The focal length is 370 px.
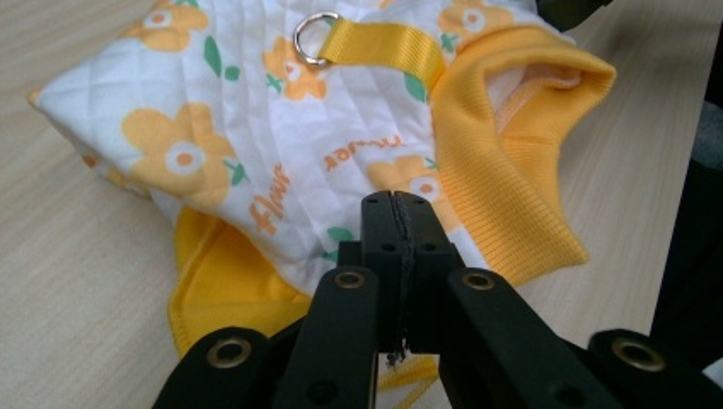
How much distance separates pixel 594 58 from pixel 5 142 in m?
0.214

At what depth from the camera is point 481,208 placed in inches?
3.86

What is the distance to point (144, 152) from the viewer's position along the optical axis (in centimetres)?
8.1

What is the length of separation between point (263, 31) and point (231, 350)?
10.0cm

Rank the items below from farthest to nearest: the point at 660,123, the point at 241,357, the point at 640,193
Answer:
the point at 660,123 → the point at 640,193 → the point at 241,357

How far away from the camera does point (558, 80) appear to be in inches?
5.36

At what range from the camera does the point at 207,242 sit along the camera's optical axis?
0.109 m

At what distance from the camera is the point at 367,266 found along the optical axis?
77 mm

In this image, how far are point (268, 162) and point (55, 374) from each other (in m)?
0.089

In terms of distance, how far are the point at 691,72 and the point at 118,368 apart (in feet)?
1.137

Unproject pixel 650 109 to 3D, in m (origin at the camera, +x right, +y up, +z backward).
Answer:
(0.169, 0.056, -0.215)

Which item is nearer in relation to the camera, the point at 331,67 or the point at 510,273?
the point at 510,273

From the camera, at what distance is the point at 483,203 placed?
98 mm

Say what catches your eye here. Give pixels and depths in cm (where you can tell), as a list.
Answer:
- yellow ribbed collar (512, 171): 9.4 cm
- yellow strap (384, 43): 12.1 cm
- garment (256, 128): 10.1 cm
- metal ring (314, 36)

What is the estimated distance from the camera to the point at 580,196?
174 millimetres

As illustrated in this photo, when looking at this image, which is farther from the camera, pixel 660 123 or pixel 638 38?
pixel 638 38

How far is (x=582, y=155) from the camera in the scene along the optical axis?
0.187 metres

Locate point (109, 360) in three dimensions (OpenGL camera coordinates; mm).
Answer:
(-76, -47, -111)
